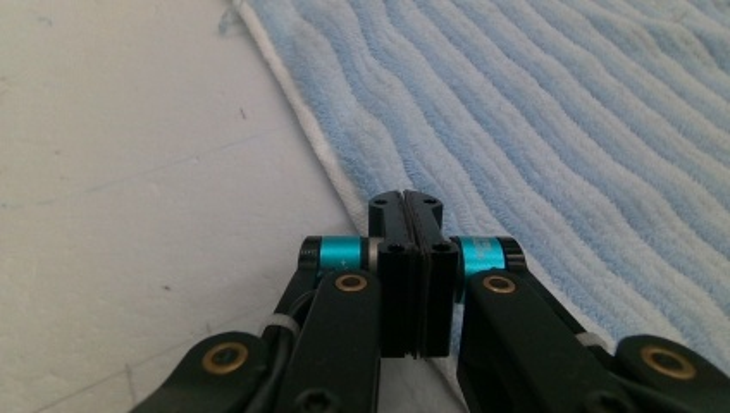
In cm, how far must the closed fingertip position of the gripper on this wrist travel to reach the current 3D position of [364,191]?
1.9

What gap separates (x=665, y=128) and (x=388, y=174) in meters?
0.123

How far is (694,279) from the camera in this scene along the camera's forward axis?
0.119m

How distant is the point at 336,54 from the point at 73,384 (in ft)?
0.458

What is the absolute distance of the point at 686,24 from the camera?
0.200 metres

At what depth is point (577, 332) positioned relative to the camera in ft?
0.214

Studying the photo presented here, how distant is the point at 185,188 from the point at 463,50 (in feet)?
0.428

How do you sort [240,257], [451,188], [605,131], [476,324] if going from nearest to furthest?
[476,324]
[240,257]
[451,188]
[605,131]

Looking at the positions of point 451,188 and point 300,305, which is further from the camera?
point 451,188

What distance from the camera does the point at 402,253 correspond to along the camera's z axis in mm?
77

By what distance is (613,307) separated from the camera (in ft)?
0.366

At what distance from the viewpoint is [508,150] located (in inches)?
5.50

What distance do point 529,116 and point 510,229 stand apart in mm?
56

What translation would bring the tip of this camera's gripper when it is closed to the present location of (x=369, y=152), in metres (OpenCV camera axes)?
(-0.008, -0.027, 0.019)

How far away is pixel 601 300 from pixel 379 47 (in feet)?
0.421

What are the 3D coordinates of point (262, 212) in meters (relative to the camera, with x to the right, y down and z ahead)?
(-0.032, 0.002, 0.116)

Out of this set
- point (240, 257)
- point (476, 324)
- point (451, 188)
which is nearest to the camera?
point (476, 324)

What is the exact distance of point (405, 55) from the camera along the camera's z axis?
0.162 metres

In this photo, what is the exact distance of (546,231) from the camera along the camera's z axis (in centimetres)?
12.3

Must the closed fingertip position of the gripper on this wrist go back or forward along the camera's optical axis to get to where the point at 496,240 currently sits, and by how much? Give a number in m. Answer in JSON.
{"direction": "back", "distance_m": 0.030}

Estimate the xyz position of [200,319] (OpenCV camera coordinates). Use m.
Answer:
(-0.043, 0.030, 0.098)

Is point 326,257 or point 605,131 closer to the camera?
point 326,257

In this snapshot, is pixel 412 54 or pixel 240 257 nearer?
pixel 240 257

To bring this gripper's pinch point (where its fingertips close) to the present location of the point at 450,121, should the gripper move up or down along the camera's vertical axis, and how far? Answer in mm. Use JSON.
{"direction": "up", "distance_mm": 40}

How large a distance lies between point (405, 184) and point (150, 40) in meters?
0.120

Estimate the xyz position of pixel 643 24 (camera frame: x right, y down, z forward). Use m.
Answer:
(0.147, -0.096, 0.196)

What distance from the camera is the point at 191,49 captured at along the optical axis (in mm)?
150
